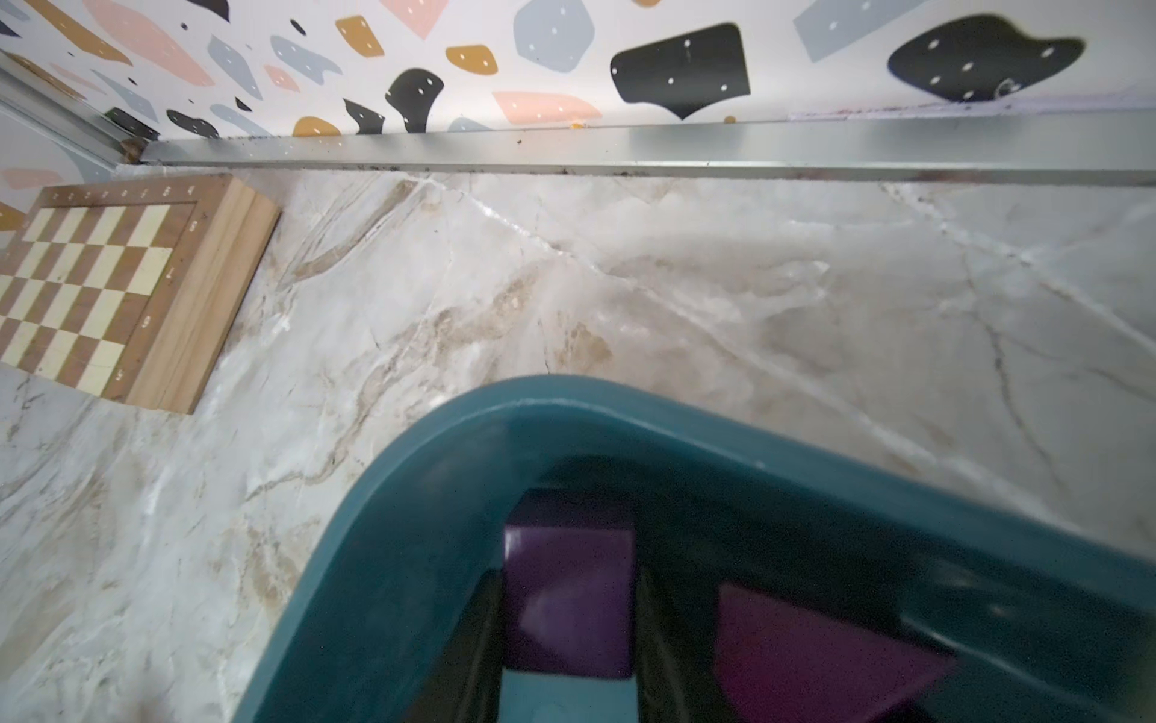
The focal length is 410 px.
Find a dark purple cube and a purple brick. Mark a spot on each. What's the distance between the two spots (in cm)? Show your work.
Dark purple cube: at (568, 566), depth ≈ 8.7 cm
Purple brick: at (801, 666), depth ≈ 7.3 cm
Offset in the image plane ≈ 4.3 cm
Depth offset = 8.7 - 7.3 = 1.4 cm
Distance = √(offset in the image plane² + depth offset²) = √(4.3² + 1.4²) = 4.5 cm
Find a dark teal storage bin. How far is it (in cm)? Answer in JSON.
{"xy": [371, 631], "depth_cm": 9.3}
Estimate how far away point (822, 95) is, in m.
0.163
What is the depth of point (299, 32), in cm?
21.6
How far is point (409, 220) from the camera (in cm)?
20.6
